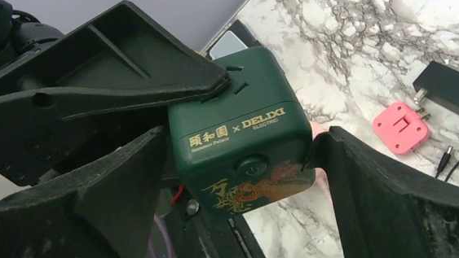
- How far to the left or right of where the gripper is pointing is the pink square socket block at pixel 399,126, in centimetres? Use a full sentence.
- Relative to the jaws, the side-to-side position of the pink square socket block at pixel 399,126 is 19.9 centimetres right.
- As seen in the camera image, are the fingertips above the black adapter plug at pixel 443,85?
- No.
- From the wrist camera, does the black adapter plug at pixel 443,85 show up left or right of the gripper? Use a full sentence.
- Relative to my fingers, the black adapter plug at pixel 443,85 is on my right.
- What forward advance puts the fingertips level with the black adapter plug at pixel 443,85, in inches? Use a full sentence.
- The gripper's remaining advance to be level with the black adapter plug at pixel 443,85 is 7.6 inches.
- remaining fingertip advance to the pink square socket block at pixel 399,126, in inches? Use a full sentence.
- In the pointing direction, the distance still to close between the jaws and the pink square socket block at pixel 399,126 is 6.5 inches.
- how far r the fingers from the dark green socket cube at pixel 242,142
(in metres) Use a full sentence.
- Measured from the fingertips, the dark green socket cube at pixel 242,142 is 0.028 metres away.
